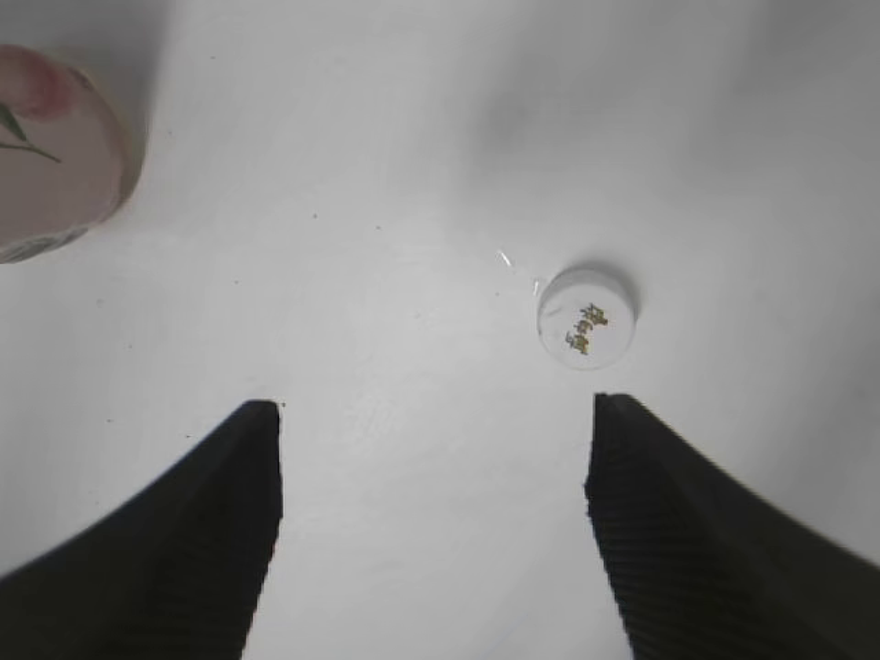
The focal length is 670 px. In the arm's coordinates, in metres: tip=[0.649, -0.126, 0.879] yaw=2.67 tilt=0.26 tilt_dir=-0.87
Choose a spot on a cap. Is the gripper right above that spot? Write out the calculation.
Cap: pixel (587, 321)
Going straight down, the gripper lands at: (506, 285)
Gap right in the picture ≈ 0.026 m
Gap up in the picture ≈ -0.006 m
Picture right, in the arm's axes = (cos(yaw), sin(yaw)) = (cos(2.67), sin(2.67)) = (-0.891, 0.454)
Picture up, in the arm's axes = (-sin(yaw), cos(yaw)) = (-0.454, -0.891)
Move = gap right * picture right + gap up * picture up = 0.026 * (-0.891, 0.454) + (-0.006) * (-0.454, -0.891) = (-0.020, 0.017) m
Goal = tip + move = (0.649, -0.126) + (-0.020, 0.017) = (0.629, -0.109) m
Length of the move = sqrt((-0.020)^2 + 0.017^2) = 0.026 m
Lined up (within 0.02 m)? 0.026 >= 0.02, so no
